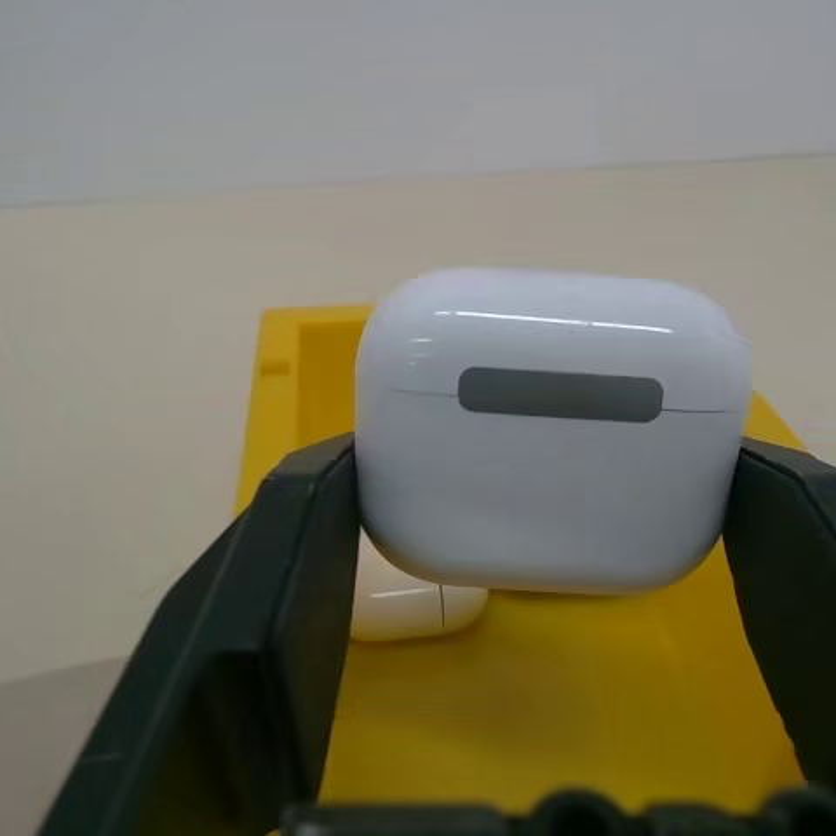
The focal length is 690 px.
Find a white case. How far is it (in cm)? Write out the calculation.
Position in the image: (549, 425)
Edge pixels: (356, 420), (738, 442)
Span in pixels = √((738 − 356)² + (442 − 420)²) = 383 px
True span ≈ 4.9 cm
Depth = focal length × true span / span in pixels = 690 × 4.9 / 383 = 8.8 cm
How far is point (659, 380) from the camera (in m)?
0.084
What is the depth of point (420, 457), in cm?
8.8
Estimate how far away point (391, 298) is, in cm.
8.9
